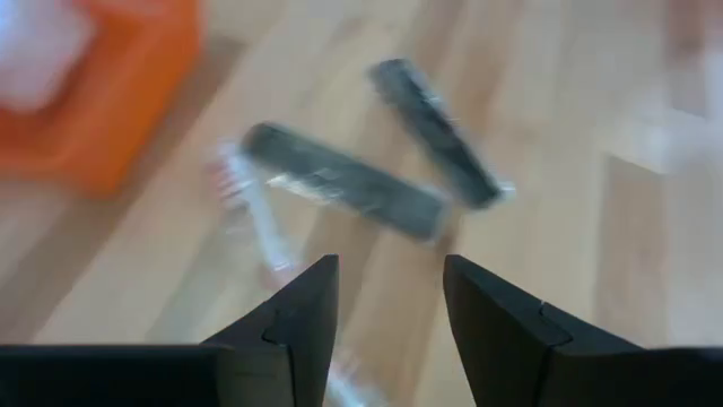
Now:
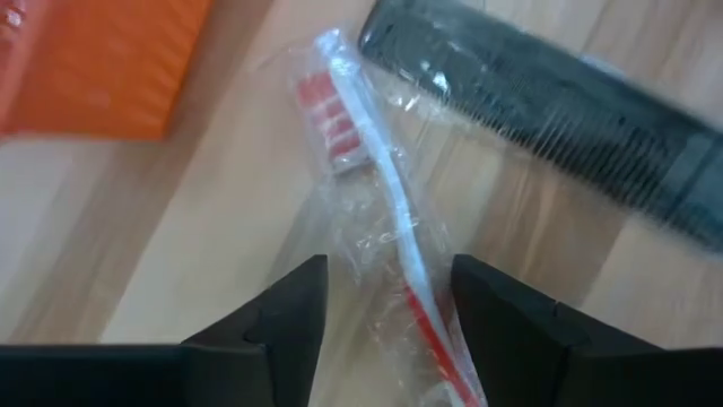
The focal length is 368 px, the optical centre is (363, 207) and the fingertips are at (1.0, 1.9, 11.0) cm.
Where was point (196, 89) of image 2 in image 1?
[138, 168]
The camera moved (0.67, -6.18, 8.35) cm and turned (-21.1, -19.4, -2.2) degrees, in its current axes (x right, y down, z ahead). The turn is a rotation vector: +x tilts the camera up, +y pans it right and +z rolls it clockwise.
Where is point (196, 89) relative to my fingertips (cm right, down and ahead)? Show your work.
Match in image 1: (138, 168)
Lens distortion: small
With the camera's turn undone = (138, 168) rotated by (21.1, 19.4, 2.2) degrees = (275, 27)
Shift in x = 275 - 196 = 79 px
Pixels from centre = 275 - 363 = -88 px
Depth = (focal length * move right - pixels from centre * move ahead) / shift = (368 * 0.67 - (-88) * 8.35) / 79 = (246.56 - (-734.8)) / 79 = 981.36 / 79 = 12.4 cm
Right of the camera = (x - centre x) * depth / focal length = (196 - 363) * 12.4 / 368 = -5.6 cm
Down from the camera = (y - centre y) * depth / focal length = (89 - 207) * 12.4 / 368 = -4.0 cm
Offset = (right, down, depth) - fingertips = (-5.6, -4.0, 12.4) - (1.0, 1.9, 11.0) = (-6.6, -5.9, 1.4) cm
Between the fingers? no
